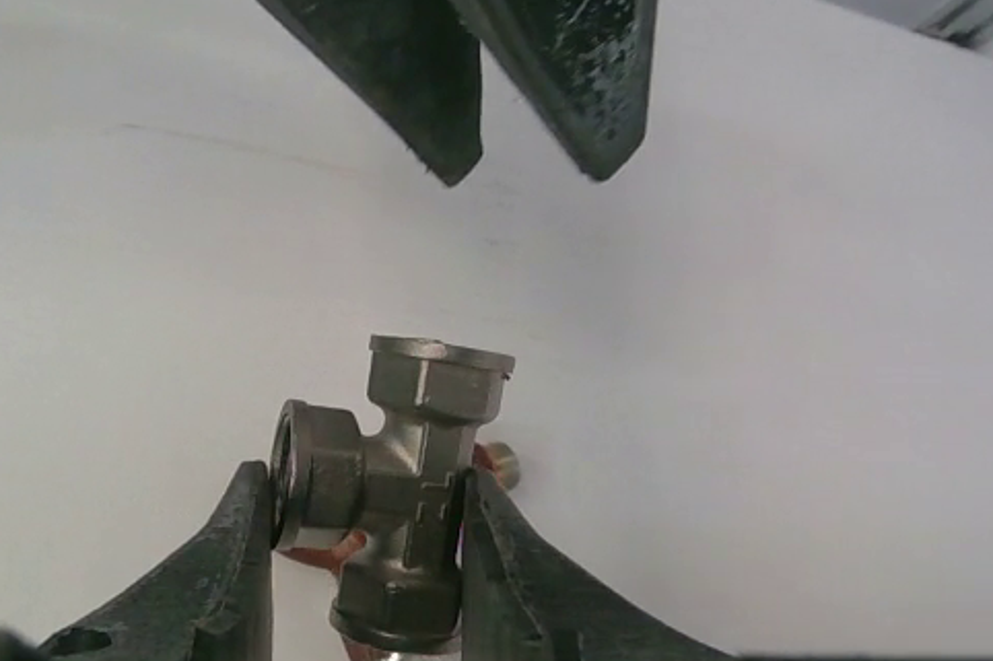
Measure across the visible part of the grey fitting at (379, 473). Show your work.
True size ≈ 5.4 cm
Edge pixels: (344, 634), (408, 340)
Size in pixels = sqrt((408 - 344)^2 + (634 - 340)^2) = 301 px
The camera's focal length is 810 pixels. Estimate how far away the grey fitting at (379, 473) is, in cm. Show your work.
Depth = focal length * true size / size in pixels = 810 * 5.4 / 301 = 14.5 cm
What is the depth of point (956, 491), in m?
0.424
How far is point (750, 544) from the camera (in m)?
0.368
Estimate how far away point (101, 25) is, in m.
0.351
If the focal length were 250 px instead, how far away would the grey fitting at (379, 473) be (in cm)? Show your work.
Depth = focal length * true size / size in pixels = 250 * 5.4 / 301 = 4.5 cm
